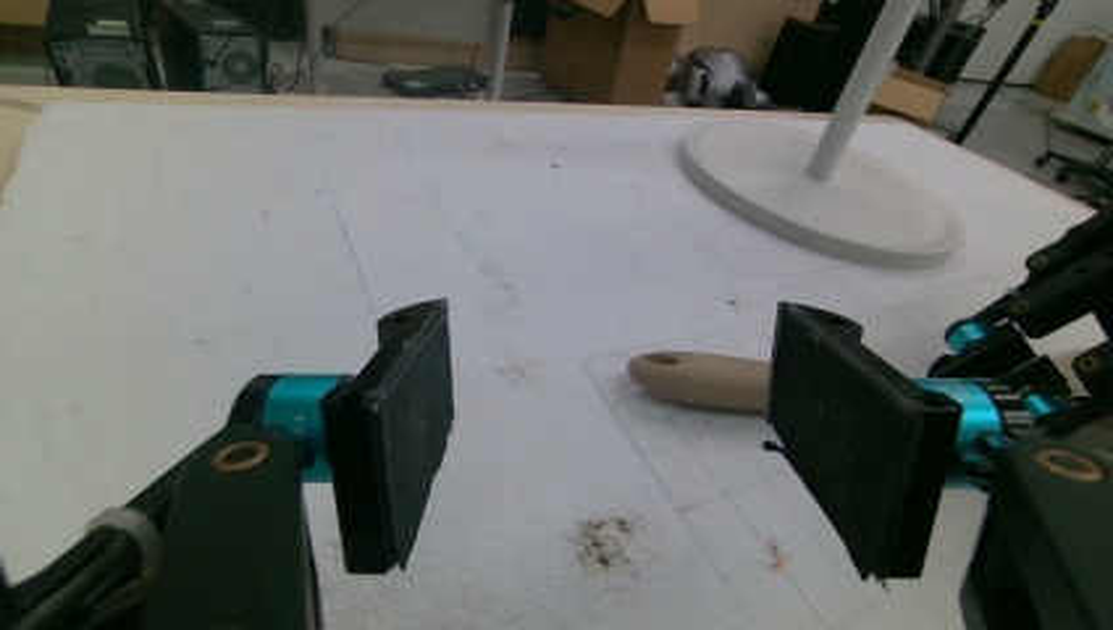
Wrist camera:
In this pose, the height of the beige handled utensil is 20 mm.
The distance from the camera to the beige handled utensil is 215 mm.
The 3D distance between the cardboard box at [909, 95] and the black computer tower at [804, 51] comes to 715 mm.
